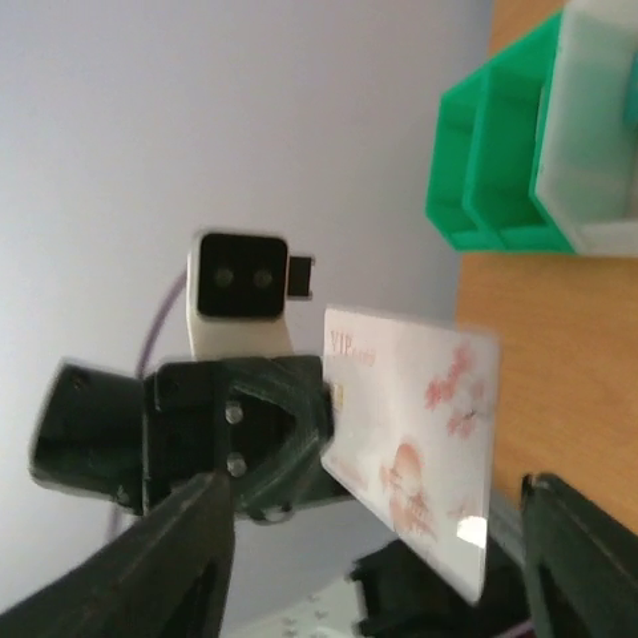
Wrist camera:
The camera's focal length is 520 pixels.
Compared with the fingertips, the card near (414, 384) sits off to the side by 9mm right.
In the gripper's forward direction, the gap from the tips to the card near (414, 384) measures 33mm.
